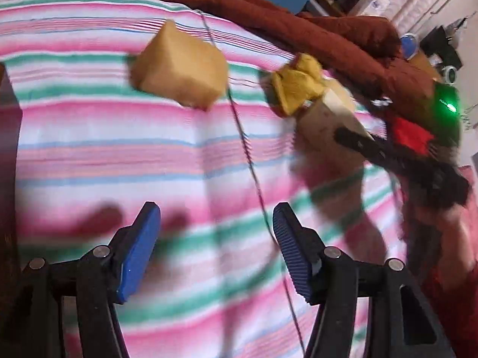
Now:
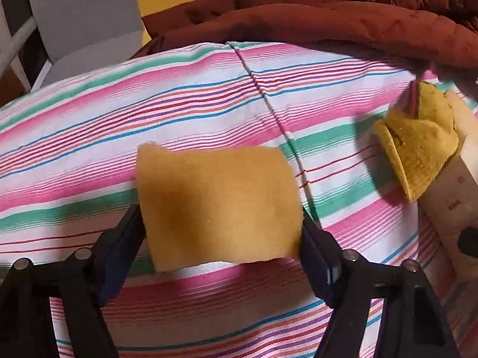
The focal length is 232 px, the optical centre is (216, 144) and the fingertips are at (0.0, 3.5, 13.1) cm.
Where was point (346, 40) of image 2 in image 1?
[272, 34]
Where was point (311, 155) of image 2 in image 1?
[232, 72]
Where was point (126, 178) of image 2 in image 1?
[126, 50]
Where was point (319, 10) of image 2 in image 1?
[261, 9]
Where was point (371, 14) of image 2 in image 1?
[294, 22]
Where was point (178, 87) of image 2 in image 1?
[163, 19]
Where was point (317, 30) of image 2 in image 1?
[255, 20]
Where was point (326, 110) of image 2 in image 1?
[244, 59]
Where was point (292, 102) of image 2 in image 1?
[227, 48]
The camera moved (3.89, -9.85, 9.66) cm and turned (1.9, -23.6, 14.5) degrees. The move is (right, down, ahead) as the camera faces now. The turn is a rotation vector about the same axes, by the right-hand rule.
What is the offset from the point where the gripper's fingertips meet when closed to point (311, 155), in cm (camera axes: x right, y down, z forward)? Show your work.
Match in image 1: (232, 72)
Lens distortion: small
With the camera's turn undone = (232, 72) rotated by (-1.9, 23.6, -14.5) degrees = (314, 59)
Parallax in y = 59 - 155 = -96 px
Pixels from centre = 59 - 144 = -85 px
Depth = (focal length × move down - pixels from centre × move ahead) / parallax = (232 × (-9.85) - (-85) × 9.66) / (-96) = (-2285.2 - (-821.1)) / (-96) = -1464.1 / (-96) = 15.3 cm
Right of the camera ≈ 6.7 cm
Down from the camera ≈ 0.8 cm
Offset = (right, down, depth) - fingertips = (6.7, 0.8, 15.3) - (0.0, 3.5, 13.1) = (6.7, -2.7, 2.2) cm
Would closing now pinch that exact spot? no
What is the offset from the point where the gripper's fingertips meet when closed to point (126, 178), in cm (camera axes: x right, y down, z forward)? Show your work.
Match in image 1: (126, 50)
Lens distortion: too large to triangulate
Estimated depth ≈ 14.6 cm
Right of the camera ≈ -6.0 cm
Down from the camera ≈ 2.3 cm
Offset = (right, down, depth) - fingertips = (-6.0, 2.3, 14.6) - (0.0, 3.5, 13.1) = (-6.0, -1.2, 1.5) cm
Would closing now pinch that exact spot? no
